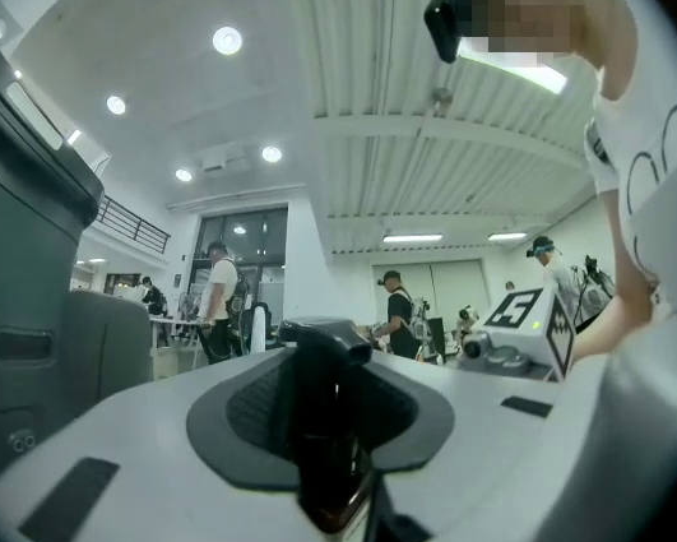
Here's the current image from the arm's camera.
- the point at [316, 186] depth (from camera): 2.2 m
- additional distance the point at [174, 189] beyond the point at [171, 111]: 2.0 m
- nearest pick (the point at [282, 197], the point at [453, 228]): the point at [453, 228]
